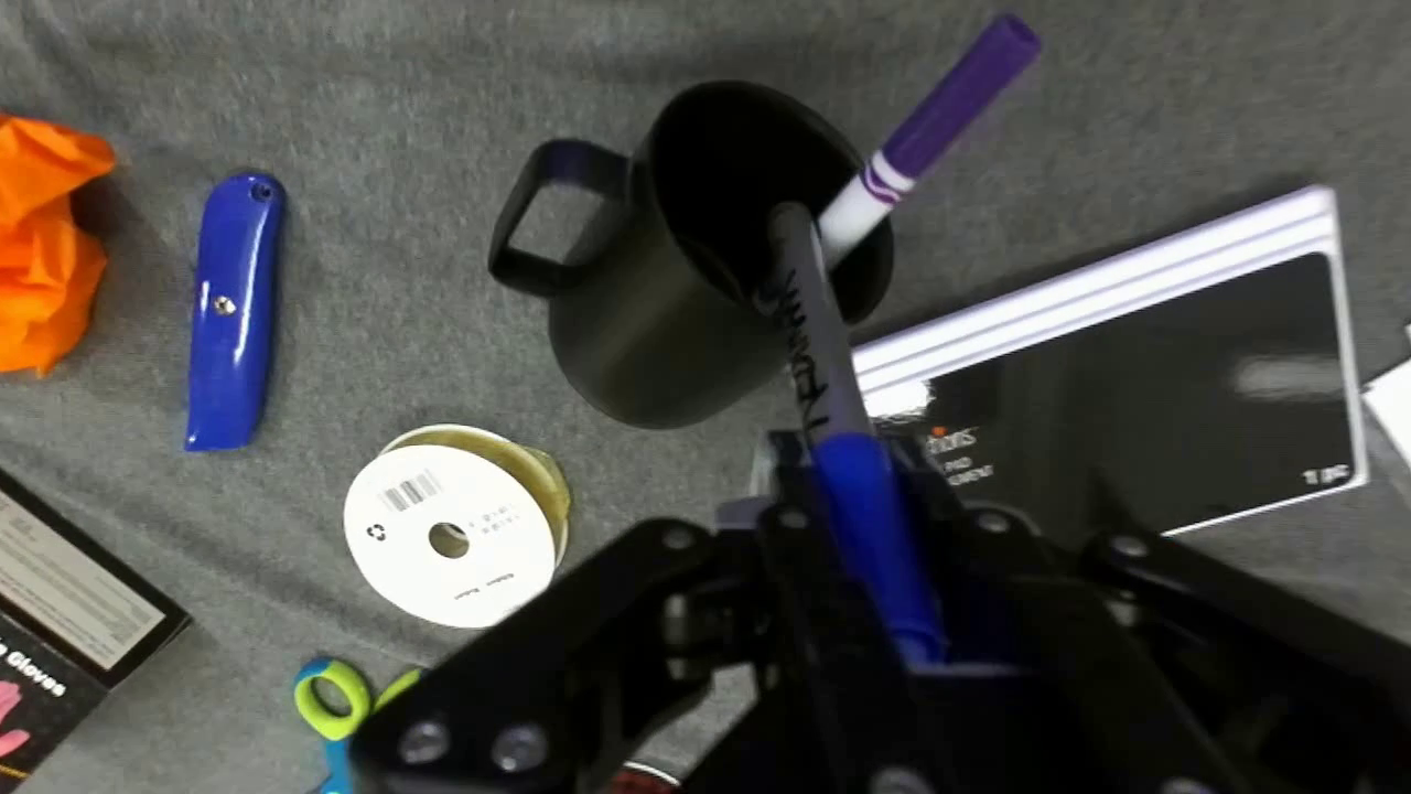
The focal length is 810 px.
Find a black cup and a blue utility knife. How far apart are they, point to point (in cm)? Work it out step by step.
Black cup: pixel (671, 330), depth ≈ 21.6 cm
Blue utility knife: pixel (232, 315), depth ≈ 34.6 cm
Difference in the image plane ≈ 19.4 cm
Depth difference = 34.6 - 21.6 = 13.0 cm
Total distance = sqrt(difference in the image plane^2 + depth difference^2) = sqrt(19.4^2 + 13.0^2) = 23.4 cm
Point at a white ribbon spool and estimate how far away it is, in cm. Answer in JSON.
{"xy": [453, 534], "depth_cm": 39.2}
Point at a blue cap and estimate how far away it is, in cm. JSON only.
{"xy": [864, 507], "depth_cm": 14.3}
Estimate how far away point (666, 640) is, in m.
0.116
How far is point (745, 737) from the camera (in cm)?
8.7
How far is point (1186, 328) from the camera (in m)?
0.300
